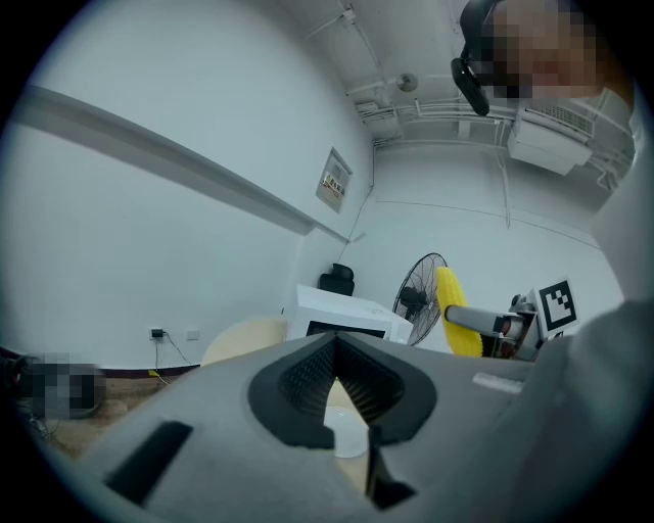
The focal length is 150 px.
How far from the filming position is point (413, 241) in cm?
165.8

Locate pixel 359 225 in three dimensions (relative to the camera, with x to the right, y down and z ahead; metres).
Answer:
(0.368, -0.441, 1.970)

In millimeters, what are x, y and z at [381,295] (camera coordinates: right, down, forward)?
(595, 434, 1738)

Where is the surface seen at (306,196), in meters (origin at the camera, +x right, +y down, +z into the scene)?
(-0.206, -0.517, 1.217)

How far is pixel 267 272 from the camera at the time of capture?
1253mm

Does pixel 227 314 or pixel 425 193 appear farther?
pixel 425 193

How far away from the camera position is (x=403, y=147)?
1852 mm

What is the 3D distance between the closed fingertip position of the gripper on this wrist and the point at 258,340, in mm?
617

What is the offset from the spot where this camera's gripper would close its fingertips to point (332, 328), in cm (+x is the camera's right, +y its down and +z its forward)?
(-0.3, 15.8, 33.3)

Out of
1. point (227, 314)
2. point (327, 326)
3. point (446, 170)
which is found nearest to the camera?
point (327, 326)

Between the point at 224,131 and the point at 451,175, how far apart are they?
7.524 ft

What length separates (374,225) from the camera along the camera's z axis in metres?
1.929

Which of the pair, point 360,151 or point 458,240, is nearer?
point 458,240

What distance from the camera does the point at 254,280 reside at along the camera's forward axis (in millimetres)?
1170

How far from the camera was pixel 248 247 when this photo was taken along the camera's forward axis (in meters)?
1.071

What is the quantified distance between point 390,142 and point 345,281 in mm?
2060

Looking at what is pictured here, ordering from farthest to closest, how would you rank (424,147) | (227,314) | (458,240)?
(424,147) > (458,240) > (227,314)

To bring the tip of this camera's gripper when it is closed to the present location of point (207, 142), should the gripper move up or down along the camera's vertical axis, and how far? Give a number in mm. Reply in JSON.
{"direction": "up", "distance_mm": 657}

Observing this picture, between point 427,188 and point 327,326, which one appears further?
point 427,188

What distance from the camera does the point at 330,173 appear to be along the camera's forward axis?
4.709ft

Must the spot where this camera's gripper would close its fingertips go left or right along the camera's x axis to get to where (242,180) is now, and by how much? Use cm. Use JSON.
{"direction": "left", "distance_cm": 55.0}

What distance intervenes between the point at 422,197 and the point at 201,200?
2161mm

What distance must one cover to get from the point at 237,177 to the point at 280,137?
42.7 cm

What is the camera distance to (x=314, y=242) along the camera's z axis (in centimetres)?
152.6

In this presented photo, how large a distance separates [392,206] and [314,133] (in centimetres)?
126.7

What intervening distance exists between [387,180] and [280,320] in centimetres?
211.1

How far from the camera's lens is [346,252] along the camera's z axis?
2033mm
